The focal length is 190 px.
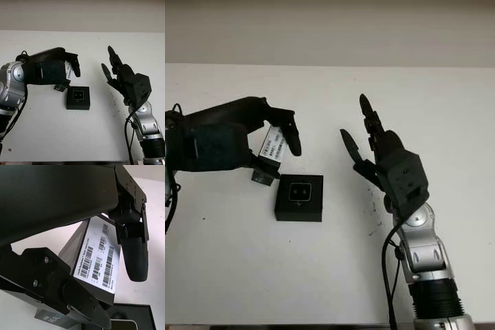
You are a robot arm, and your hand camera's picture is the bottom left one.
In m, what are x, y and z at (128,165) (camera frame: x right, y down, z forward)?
(0.127, -0.227, 0.520)

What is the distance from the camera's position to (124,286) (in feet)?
0.97

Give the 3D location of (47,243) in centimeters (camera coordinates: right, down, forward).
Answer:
(-5.8, -0.6, 32.7)

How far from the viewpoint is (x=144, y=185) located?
1.709 feet

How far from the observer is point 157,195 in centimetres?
49.2

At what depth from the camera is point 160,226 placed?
40.4 centimetres

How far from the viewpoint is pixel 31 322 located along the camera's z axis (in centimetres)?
24.8

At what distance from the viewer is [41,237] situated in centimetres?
33.4

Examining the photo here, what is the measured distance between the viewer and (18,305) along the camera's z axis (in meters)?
0.26

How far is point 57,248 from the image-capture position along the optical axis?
323mm

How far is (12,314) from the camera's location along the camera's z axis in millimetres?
251

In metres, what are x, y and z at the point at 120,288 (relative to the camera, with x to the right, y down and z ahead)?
(0.059, 0.064, 0.291)
